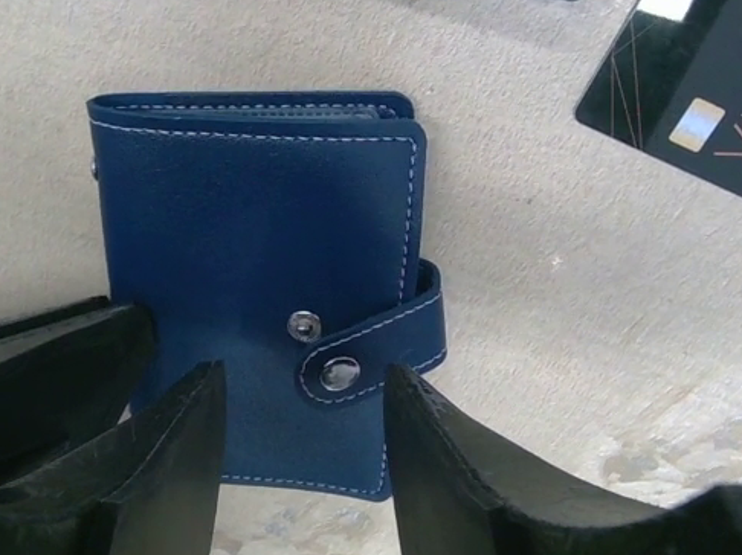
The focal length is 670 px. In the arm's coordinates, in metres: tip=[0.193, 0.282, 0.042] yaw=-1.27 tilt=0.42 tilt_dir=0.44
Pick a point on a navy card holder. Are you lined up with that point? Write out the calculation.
Navy card holder: at (261, 182)
Spot straight below the gripper: (307, 362)
Offset right in the picture ~ -0.010 m
Offset up in the picture ~ 0.042 m
Picture right, in the arm's axes = (cos(yaw), sin(yaw)) = (cos(-1.27), sin(-1.27)) = (0.296, -0.955)
Picture up, in the arm's axes = (-sin(yaw), cos(yaw)) = (0.955, 0.296)
Move = offset right * picture right + offset up * picture up = -0.010 * (0.296, -0.955) + 0.042 * (0.955, 0.296) = (0.037, 0.022) m
New position = tip + move = (0.193, 0.282) + (0.037, 0.022) = (0.230, 0.304) m
Length of the move = sqrt(0.037**2 + 0.022**2) = 0.043 m
Lined up (within 0.02 m)? 0.043 >= 0.02, so no
